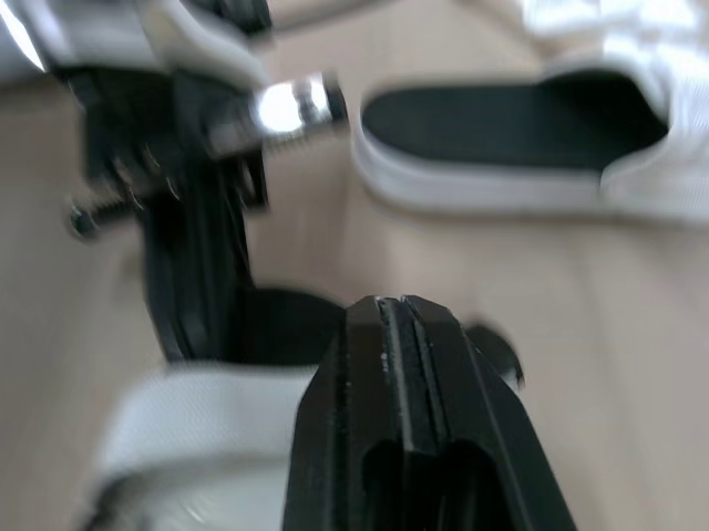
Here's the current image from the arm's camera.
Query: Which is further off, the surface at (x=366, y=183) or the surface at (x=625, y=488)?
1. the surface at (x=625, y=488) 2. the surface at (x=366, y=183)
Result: 2
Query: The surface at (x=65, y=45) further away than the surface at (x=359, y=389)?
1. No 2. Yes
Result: 2
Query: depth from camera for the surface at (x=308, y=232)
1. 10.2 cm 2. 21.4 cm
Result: 2
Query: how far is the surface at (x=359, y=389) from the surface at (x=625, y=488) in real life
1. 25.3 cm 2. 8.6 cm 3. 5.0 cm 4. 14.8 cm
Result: 4
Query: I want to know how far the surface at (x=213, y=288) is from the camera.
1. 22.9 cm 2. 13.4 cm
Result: 2
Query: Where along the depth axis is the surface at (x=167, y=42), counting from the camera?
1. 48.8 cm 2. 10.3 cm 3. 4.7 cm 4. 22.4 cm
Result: 2
